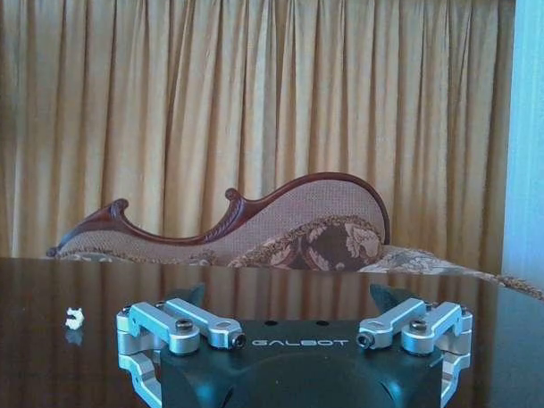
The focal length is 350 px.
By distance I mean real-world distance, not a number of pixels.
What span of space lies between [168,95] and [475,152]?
2.103 meters

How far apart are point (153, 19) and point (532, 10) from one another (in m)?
2.192

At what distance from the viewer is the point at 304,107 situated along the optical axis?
2.322 meters

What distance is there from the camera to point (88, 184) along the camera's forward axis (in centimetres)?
225.2

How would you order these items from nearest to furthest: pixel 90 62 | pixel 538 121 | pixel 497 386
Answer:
pixel 497 386, pixel 538 121, pixel 90 62

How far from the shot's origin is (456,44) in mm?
2389

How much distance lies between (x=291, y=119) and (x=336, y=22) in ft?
2.363

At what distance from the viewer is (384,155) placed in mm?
2342

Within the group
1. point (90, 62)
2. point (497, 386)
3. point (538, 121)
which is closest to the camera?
point (497, 386)

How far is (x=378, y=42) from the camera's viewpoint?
235.9 centimetres

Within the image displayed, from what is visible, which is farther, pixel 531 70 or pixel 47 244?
pixel 47 244

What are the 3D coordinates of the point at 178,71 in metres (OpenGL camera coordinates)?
(-0.610, 0.862, -2.279)

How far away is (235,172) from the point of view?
2.274m

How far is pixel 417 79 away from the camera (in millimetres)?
2371

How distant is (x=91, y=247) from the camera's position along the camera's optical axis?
1.531 metres

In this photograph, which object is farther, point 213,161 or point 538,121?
point 213,161

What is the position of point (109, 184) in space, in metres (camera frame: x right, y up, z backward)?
(-1.060, 0.129, -2.272)

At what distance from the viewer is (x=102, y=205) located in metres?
2.262

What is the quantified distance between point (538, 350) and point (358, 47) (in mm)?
2397

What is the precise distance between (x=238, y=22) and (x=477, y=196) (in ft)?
6.525

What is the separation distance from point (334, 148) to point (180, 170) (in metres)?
1.032

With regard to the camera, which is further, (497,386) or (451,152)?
(451,152)

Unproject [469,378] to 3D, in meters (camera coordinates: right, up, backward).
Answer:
(0.142, -0.126, -0.247)
